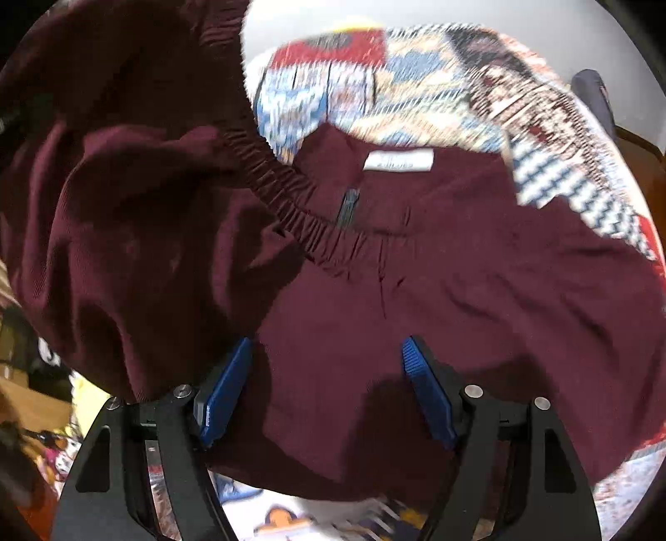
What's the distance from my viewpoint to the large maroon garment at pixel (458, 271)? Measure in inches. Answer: 6.1
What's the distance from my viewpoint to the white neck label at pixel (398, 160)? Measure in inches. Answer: 8.1
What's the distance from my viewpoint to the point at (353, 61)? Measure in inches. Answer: 14.7
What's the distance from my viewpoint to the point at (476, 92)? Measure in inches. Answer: 9.6
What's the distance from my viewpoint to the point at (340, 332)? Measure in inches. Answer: 5.7
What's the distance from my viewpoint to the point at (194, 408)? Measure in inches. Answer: 2.5
